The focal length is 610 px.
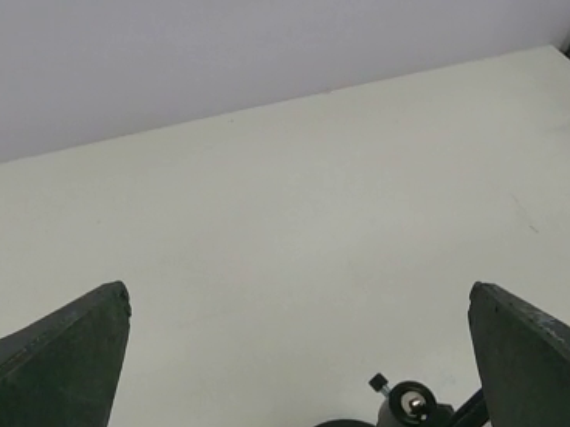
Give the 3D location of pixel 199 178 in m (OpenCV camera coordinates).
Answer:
(-0.092, -0.037, 0.659)

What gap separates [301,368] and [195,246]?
6.38 inches

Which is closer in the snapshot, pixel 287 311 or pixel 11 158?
pixel 287 311

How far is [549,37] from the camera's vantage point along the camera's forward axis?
2.974 feet

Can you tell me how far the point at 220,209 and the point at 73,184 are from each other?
0.154 metres

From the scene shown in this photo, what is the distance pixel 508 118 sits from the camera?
789 mm

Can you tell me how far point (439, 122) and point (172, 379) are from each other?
46.4cm

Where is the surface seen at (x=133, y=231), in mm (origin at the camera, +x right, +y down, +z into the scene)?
(-148, 18, 603)

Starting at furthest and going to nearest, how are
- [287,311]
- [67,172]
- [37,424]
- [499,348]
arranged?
1. [67,172]
2. [287,311]
3. [499,348]
4. [37,424]

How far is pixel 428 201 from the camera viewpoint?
0.672 metres

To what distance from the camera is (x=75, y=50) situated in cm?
59.3

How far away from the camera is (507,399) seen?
11.9 cm

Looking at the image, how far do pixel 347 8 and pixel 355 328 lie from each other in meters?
0.372

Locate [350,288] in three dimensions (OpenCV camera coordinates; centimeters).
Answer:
(6.4, 7.2, 58.4)

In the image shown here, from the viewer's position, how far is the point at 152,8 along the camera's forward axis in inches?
23.50

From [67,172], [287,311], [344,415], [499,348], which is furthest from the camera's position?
[67,172]

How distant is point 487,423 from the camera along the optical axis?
254 mm

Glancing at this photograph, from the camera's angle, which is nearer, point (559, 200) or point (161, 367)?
point (161, 367)

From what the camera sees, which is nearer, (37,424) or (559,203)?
(37,424)

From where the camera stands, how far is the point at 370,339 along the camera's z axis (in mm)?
550

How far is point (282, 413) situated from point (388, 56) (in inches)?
19.23

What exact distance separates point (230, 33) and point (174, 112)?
0.366ft

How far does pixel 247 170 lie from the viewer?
67.4 centimetres
